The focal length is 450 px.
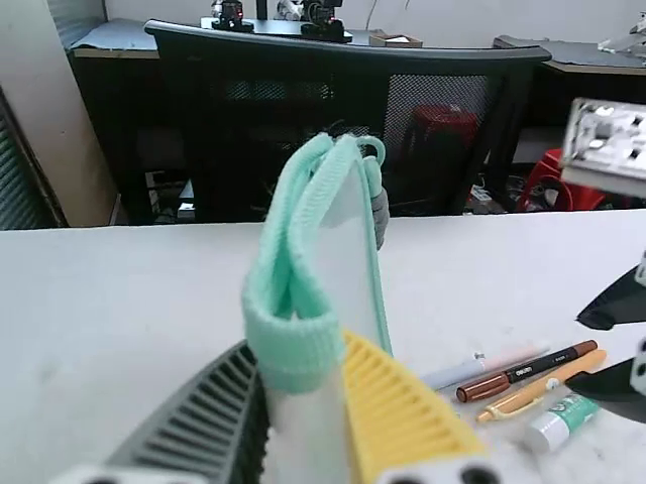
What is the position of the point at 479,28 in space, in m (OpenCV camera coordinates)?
(0.654, -0.882, 1.914)

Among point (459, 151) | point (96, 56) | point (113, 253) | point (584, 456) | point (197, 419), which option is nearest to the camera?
point (197, 419)

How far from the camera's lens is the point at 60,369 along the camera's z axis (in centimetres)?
32.5

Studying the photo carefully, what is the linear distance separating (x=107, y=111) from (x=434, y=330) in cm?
149.6

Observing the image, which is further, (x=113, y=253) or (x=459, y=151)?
(x=459, y=151)

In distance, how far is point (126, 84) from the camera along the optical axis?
1.489 meters

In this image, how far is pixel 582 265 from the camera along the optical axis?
429 mm

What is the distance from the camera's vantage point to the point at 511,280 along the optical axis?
1.343 feet

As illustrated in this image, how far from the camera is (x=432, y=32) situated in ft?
6.208

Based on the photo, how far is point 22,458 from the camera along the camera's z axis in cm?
27.1

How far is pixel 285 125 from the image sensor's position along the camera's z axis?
25.10 inches

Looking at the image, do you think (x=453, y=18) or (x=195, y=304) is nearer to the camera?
(x=195, y=304)

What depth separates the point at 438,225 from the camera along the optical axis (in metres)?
0.486

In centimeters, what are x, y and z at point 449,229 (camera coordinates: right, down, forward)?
(13.2, -1.1, 47.8)

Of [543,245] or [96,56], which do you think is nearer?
[543,245]

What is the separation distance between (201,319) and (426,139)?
46.5 cm

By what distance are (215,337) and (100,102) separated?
1.421 metres

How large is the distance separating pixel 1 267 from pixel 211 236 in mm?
189

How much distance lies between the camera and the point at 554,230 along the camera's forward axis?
47.5 centimetres

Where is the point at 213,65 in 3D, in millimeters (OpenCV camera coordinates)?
(-142, -225, 590)

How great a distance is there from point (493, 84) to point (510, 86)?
25mm

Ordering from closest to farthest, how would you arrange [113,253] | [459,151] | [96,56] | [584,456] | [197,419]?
[197,419] → [584,456] → [113,253] → [459,151] → [96,56]

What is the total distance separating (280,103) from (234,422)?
0.557 metres
